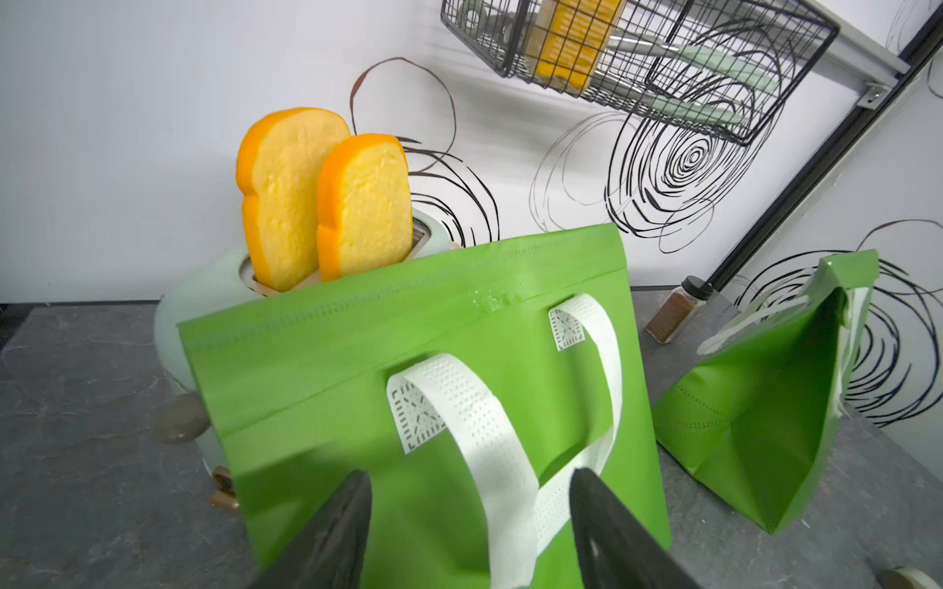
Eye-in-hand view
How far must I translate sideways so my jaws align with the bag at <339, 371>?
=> left: 1.7 inches
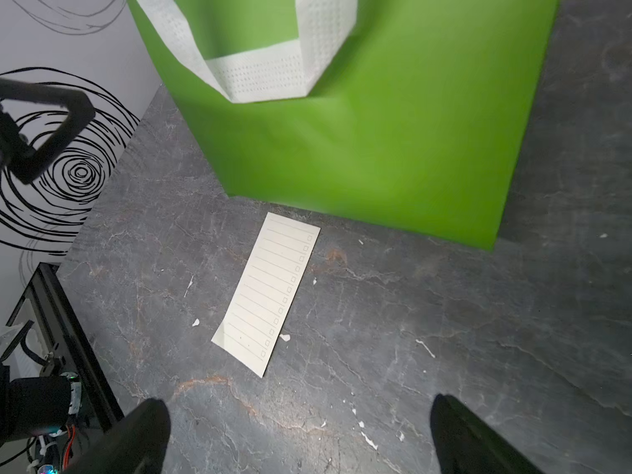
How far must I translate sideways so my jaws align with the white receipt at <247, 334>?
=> left: 2.1 inches
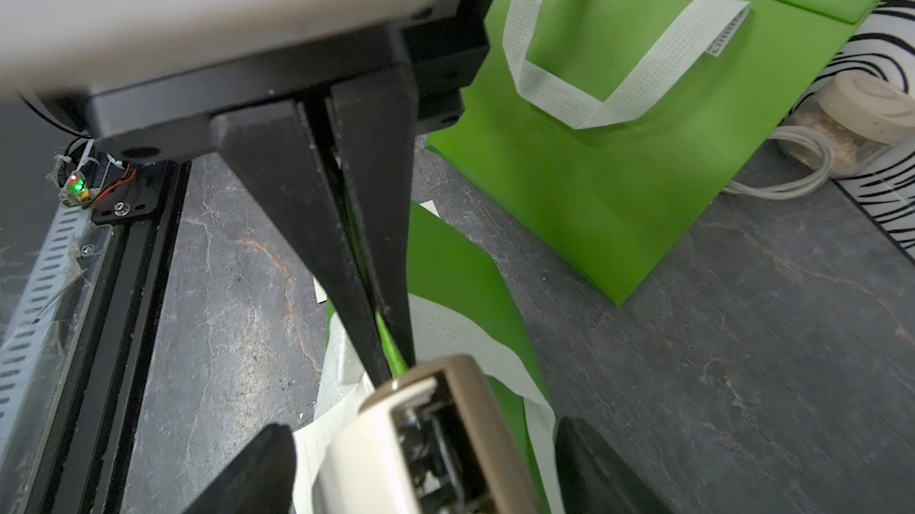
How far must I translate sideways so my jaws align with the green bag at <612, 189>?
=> right: 5.6 inches
